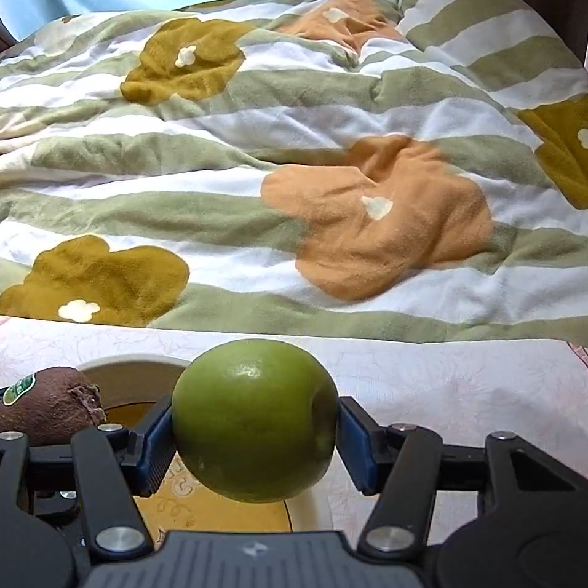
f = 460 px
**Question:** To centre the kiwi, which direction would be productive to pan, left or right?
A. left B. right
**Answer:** A.

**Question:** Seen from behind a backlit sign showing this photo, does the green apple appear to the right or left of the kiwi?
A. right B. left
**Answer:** B.

